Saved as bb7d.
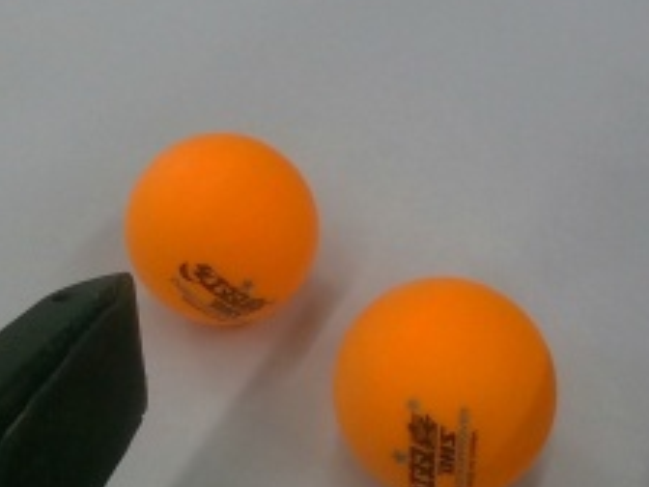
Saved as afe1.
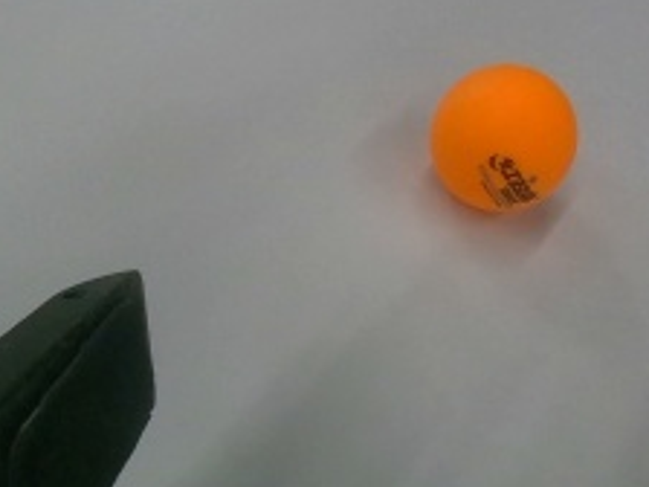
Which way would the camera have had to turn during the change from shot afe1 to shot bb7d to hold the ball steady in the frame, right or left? left
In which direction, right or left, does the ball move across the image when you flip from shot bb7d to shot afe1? right
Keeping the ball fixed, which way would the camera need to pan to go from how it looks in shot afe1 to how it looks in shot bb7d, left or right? right
